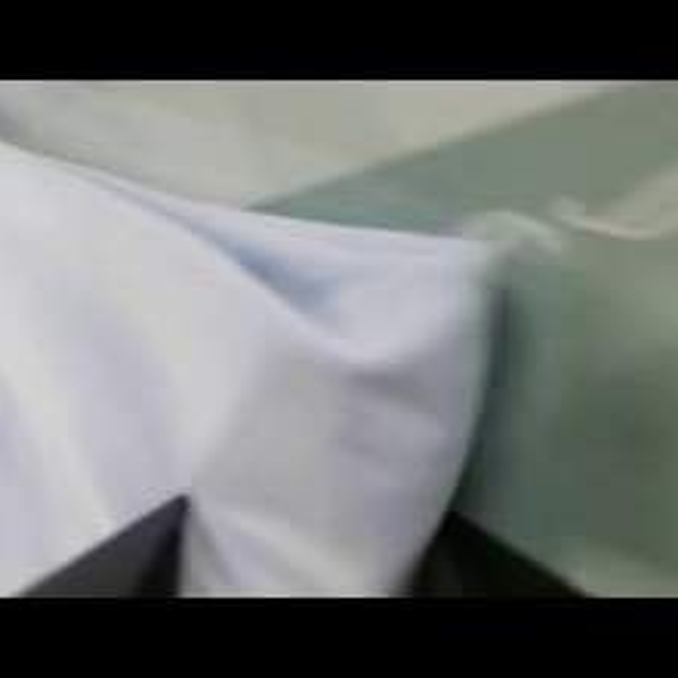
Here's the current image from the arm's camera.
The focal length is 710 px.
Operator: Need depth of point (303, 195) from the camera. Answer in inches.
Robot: 6.5in
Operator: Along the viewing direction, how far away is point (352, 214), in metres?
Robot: 0.159m
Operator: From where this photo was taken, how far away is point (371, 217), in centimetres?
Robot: 15.7cm
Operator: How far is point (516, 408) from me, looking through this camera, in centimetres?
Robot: 14.9cm
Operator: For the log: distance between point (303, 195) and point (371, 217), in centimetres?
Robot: 1.9cm
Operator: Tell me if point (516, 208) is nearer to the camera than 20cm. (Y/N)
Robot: Y
